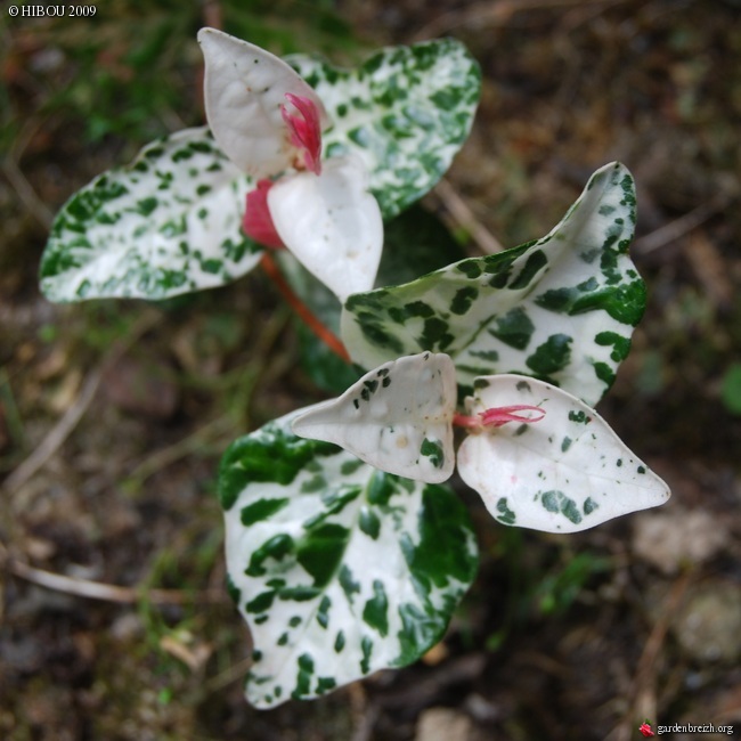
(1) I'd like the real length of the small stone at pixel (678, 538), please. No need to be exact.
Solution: 2 cm
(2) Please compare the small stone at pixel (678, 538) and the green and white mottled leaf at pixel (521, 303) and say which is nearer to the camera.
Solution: the green and white mottled leaf
